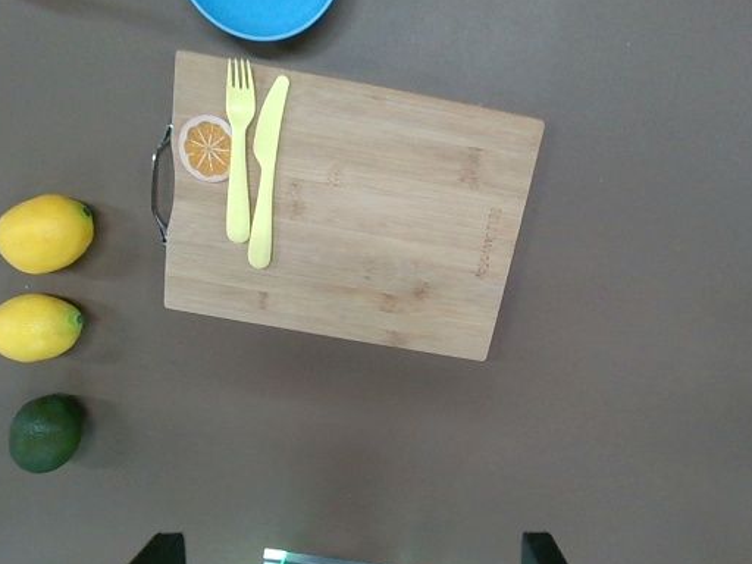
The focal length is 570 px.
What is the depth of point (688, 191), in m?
0.536
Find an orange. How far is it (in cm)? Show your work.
Pixel: (204, 132)
Edge pixels: (202, 179), (205, 115)
Size in pixels = √((205 − 202)² + (179 − 115)²) = 64 px
Real size ≈ 5.5 cm
Distance = focal length × real size ÷ size in pixels = 570 × 5.5 ÷ 64 = 49.0 cm
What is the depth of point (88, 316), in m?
0.567
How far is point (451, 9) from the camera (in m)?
0.483
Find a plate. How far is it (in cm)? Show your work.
Pixel: (260, 6)
Edge pixels: (196, 5), (328, 5)
Size in pixels = 328 − 196 = 132 px
Real size ≈ 10.2 cm
Distance = focal length × real size ÷ size in pixels = 570 × 10.2 ÷ 132 = 44.0 cm
